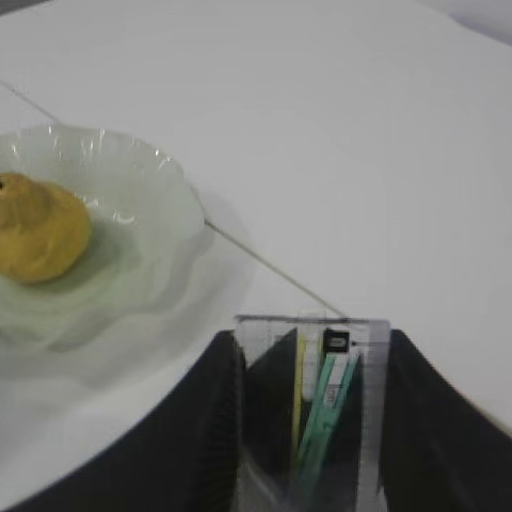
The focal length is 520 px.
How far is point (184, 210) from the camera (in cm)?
41.4
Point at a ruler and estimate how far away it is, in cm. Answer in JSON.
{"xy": [312, 405], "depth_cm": 10.8}
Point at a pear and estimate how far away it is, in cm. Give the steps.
Position in the image: (31, 226)
Endpoints: (36, 181), (39, 283)
Size in pixels = √((39 - 36)² + (283 - 181)²) = 102 px
True size ≈ 7.4 cm
Depth = focal length · true size / size in pixels = 520 · 7.4 / 102 = 37.7 cm
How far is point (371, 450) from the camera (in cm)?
11.1
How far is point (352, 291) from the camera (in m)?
0.43
